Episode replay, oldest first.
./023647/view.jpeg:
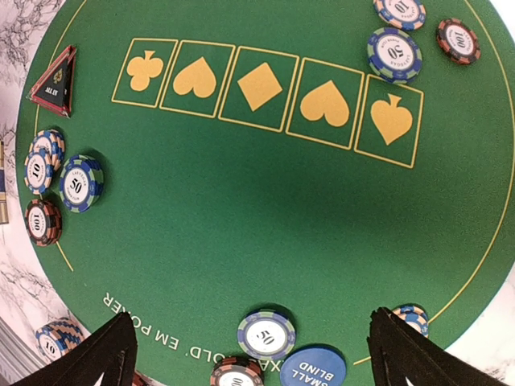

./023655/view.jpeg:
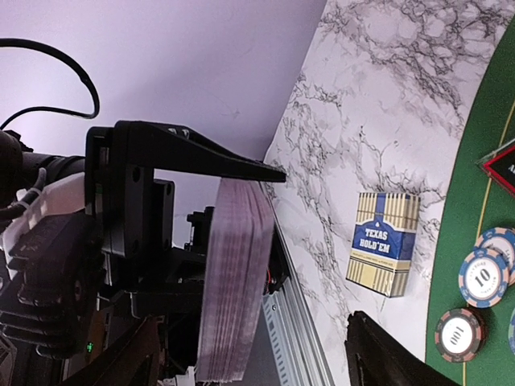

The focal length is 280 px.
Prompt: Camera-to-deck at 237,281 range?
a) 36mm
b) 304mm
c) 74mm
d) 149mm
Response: c

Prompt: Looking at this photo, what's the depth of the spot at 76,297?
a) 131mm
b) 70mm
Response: b

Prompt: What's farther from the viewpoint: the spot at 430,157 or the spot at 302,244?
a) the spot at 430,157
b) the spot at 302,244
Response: b

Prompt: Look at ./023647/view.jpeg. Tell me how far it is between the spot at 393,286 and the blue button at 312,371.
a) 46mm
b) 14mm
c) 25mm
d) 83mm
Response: d

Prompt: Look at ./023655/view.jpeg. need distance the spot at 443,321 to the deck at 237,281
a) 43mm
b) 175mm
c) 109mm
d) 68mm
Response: b

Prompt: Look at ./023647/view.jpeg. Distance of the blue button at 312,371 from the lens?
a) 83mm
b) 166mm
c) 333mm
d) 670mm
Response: b

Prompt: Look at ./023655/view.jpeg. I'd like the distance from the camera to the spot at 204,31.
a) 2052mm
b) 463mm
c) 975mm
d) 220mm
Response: b

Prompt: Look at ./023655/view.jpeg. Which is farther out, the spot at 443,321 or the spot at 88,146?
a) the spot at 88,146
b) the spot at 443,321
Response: b

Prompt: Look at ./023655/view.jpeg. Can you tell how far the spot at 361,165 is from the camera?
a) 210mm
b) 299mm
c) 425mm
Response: b

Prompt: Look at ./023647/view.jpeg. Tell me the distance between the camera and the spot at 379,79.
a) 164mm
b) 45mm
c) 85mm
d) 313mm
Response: a

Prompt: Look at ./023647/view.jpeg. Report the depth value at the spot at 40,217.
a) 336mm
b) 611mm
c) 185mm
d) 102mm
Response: c

